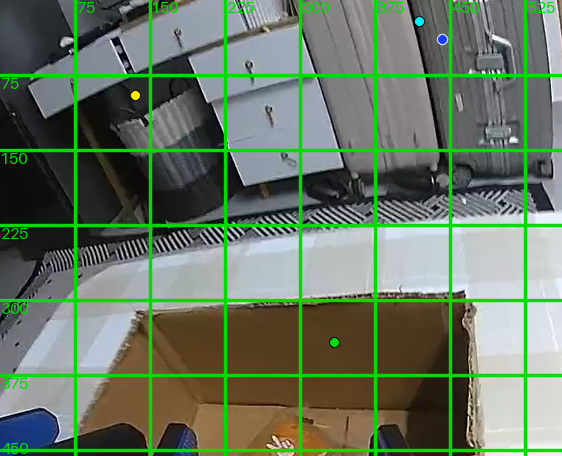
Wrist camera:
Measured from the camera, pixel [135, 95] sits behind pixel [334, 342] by 1.57 meters.
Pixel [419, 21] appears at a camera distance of 1.29 meters.
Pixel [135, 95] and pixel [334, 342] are 1.82 meters apart.
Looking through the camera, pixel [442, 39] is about 1.29 meters away.
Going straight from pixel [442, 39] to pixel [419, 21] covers 0.08 meters.
